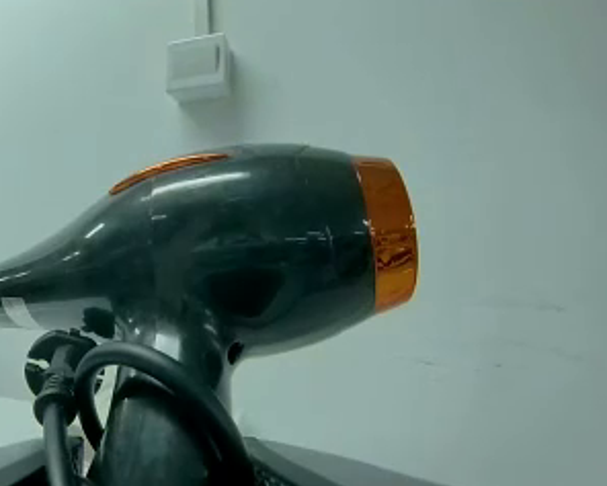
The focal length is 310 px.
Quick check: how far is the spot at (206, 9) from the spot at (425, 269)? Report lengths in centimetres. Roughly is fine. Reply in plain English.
Roughly 49 cm.

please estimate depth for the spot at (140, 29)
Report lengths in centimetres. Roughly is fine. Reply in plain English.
That's 44 cm.

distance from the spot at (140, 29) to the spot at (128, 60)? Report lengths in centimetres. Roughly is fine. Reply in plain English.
approx 6 cm

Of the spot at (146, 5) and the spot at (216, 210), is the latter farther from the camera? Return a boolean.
false

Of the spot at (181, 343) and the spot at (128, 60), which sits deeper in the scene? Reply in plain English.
The spot at (128, 60), by depth.

